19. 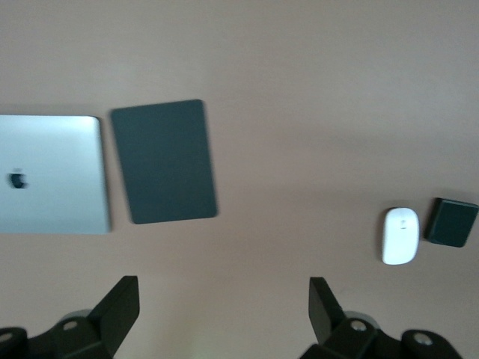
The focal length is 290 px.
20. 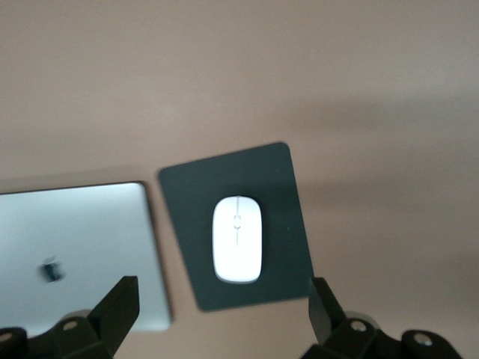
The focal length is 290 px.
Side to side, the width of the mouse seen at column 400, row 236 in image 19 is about 6.5 centimetres.
